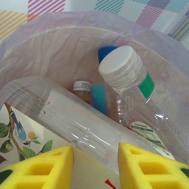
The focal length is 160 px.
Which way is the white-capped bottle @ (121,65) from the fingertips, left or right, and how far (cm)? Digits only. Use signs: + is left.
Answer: -2.4
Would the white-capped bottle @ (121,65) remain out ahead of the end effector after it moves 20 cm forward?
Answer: No
